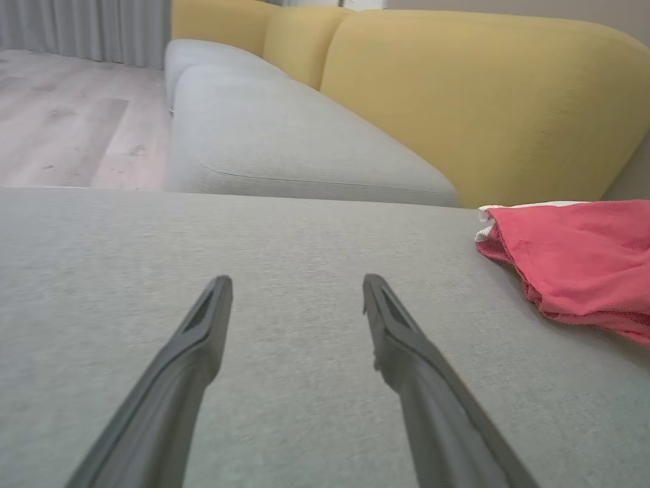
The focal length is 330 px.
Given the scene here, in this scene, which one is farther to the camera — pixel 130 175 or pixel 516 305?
pixel 130 175

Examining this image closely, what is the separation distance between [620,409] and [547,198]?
595mm

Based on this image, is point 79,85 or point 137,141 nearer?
point 137,141

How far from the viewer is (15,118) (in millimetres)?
1308

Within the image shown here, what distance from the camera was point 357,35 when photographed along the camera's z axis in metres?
1.26

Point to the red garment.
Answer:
(594,261)

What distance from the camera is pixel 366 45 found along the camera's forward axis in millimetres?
1189

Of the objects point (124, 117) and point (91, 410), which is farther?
point (124, 117)

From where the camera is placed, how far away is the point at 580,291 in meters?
0.26

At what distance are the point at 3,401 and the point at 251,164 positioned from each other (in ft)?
1.49

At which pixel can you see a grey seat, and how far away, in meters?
[282,156], 0.566 meters

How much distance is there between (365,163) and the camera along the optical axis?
2.087 feet

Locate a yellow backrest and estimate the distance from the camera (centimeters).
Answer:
(471,89), 77.2 centimeters

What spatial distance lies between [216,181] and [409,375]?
1.589ft

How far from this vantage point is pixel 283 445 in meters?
0.14

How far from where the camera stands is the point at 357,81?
123.2cm

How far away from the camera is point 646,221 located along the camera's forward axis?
30.2 cm

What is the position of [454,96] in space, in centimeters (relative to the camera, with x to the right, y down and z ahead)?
(30.2, -34.5, 81.2)

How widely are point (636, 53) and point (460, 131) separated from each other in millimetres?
315

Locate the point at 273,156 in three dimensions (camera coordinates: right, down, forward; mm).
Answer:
(-86, -146, 559)
